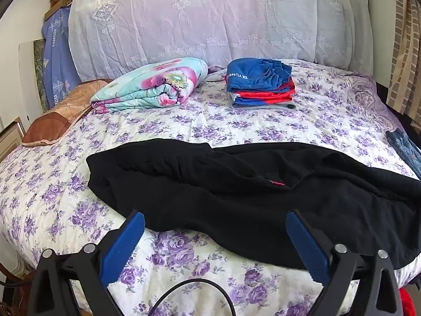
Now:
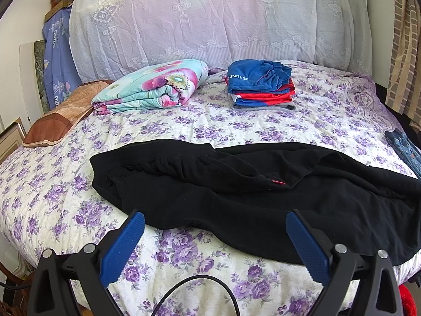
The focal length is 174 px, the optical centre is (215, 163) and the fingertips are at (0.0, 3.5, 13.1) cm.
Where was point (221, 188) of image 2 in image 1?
[218, 188]
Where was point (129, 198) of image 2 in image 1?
[125, 199]
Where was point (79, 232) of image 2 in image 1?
[74, 233]
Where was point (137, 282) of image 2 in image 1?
[132, 284]
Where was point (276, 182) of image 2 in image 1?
[275, 183]
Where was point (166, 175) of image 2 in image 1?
[163, 175]
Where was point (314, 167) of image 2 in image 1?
[315, 167]
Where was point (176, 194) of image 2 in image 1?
[172, 195]
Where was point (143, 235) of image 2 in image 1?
[142, 236]
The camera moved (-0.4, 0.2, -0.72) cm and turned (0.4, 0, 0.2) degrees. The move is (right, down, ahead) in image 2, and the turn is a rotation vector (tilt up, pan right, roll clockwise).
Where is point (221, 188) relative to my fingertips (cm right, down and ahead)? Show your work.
In image 1: (218, 188)
Lens distortion: small
With the camera's turn undone = (218, 188) rotated by (-0.4, 0, -0.2) degrees = (218, 189)
Shift in x = 218 - 221 = -3 px, too small to triangulate
Estimated depth: about 26.2 cm
Right of the camera = (x - centre x) * depth / focal length = (221 - 215) * 26.2 / 174 = 0.9 cm
Down from the camera = (y - centre y) * depth / focal length = (188 - 163) * 26.2 / 174 = 3.8 cm
From the fingertips = (right, down, depth) - fingertips = (0.9, 3.8, 26.2) - (0.0, 3.5, 13.1) = (0.9, 0.3, 13.1) cm
If I closed now, would that point be between the fingertips? no
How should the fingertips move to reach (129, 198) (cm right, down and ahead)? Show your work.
In image 1: (125, 199)
Lens distortion: too large to triangulate
Estimated depth: about 22.4 cm
Right of the camera: about -12.2 cm
Down from the camera: about 5.0 cm
From the fingertips = (right, down, depth) - fingertips = (-12.2, 5.0, 22.4) - (0.0, 3.5, 13.1) = (-12.2, 1.5, 9.3) cm
If I closed now, would that point be between the fingertips? no
